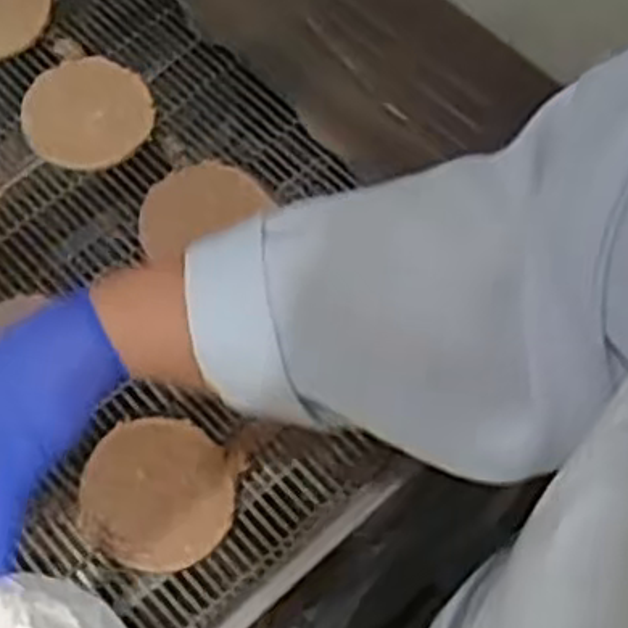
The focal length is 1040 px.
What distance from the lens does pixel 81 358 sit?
43.8 centimetres

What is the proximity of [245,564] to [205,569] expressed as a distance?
0.073 ft

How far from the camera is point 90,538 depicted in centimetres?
55.5

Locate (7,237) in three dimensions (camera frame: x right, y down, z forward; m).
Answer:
(-0.194, -0.049, 0.640)

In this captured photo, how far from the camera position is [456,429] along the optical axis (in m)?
0.45

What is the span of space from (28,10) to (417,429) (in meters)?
0.45

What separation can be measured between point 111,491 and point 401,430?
0.634ft

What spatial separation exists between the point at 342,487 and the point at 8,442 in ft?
0.69

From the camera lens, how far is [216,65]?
2.338ft

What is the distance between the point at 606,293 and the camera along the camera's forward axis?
39.0cm

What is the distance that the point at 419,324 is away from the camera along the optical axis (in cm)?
42.3

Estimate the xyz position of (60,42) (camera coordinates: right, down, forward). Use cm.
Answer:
(-17.9, -19.2, 72.0)

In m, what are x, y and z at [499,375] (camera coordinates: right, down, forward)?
(0.074, 0.025, 0.433)

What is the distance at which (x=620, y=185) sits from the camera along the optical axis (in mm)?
370

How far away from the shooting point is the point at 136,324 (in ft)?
1.44

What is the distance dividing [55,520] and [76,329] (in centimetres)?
16.3

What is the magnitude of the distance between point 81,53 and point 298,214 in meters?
0.34

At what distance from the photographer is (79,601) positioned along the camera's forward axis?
46.5cm
